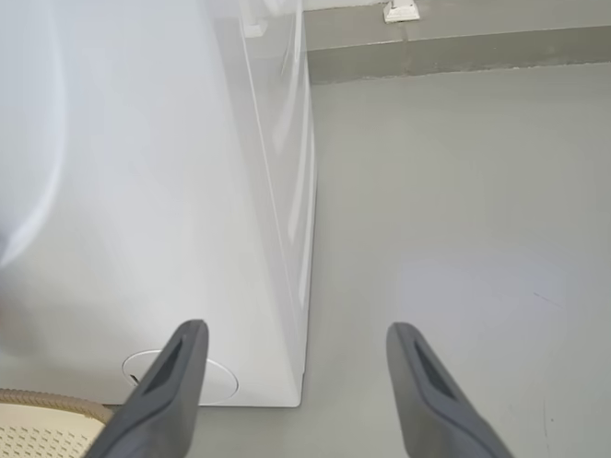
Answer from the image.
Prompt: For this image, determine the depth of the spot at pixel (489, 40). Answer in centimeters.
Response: 87.0 cm

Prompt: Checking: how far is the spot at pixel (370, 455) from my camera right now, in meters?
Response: 0.405 m

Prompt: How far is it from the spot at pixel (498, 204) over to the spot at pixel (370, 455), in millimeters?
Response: 389 mm

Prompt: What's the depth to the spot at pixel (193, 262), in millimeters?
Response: 290 mm

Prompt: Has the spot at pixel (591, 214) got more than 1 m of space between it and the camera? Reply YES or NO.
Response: NO

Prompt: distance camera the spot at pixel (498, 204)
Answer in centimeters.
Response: 63.1 cm

